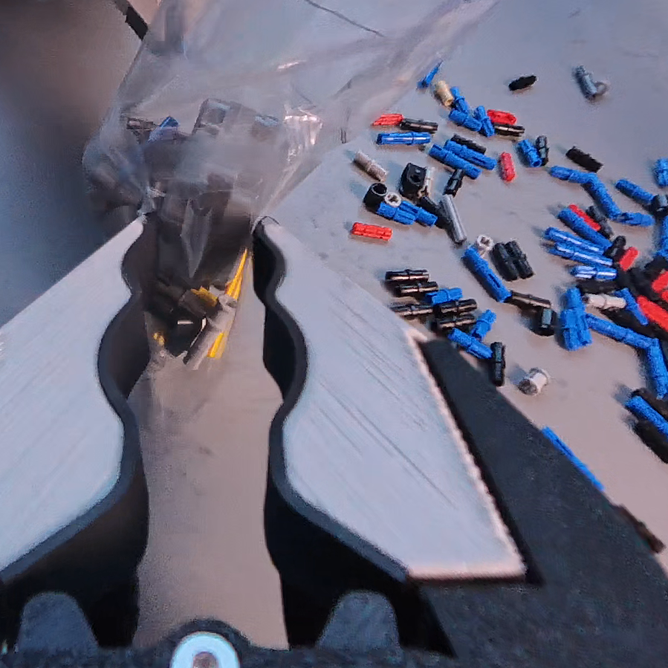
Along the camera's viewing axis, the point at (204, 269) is 136 mm out.
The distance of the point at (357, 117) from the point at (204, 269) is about 48 mm.
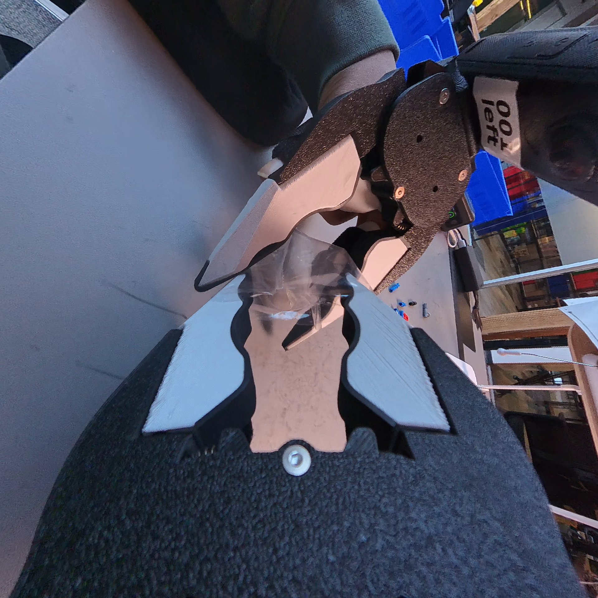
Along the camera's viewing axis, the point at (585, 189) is 88 mm out.
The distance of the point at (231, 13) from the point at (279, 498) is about 250 mm.
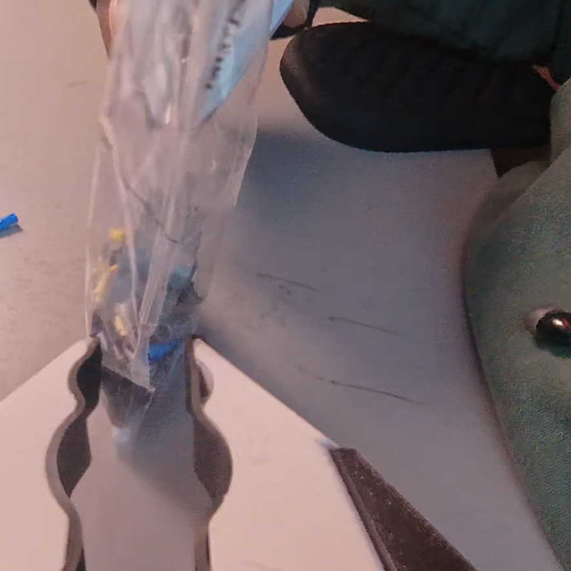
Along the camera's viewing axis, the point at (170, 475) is 186 mm out.
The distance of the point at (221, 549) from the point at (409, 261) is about 253 mm.
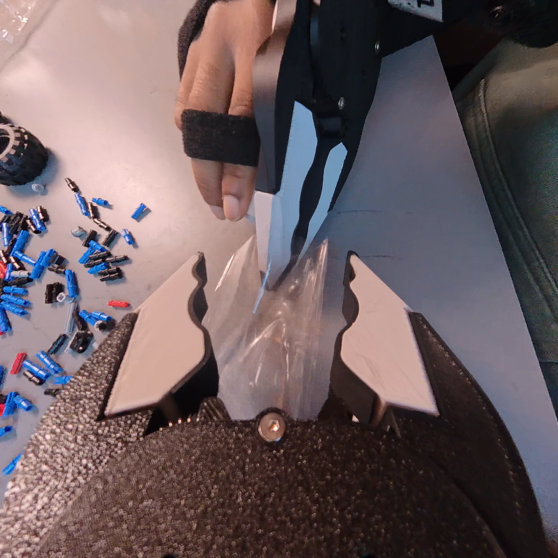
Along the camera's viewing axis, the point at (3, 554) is 39 mm out.
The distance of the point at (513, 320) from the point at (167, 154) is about 295 mm.
